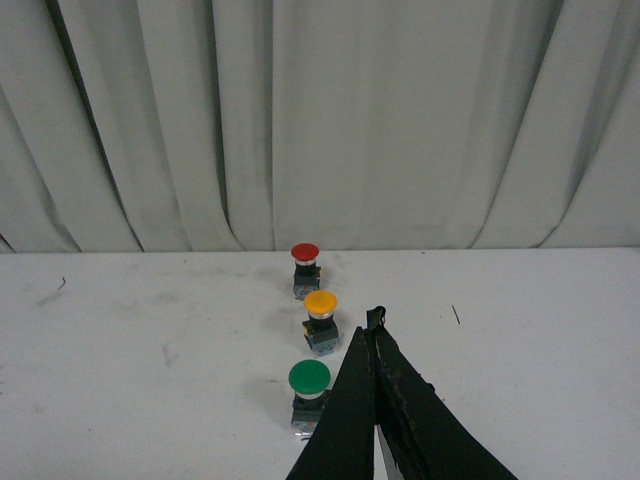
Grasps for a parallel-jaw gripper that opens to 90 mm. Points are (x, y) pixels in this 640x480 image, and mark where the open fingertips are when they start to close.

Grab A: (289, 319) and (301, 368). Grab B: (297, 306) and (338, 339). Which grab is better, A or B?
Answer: B

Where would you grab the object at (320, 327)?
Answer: [[295, 320], [345, 319]]

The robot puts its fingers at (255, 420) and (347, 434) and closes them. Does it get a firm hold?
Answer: No

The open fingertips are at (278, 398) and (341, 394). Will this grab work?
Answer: Yes

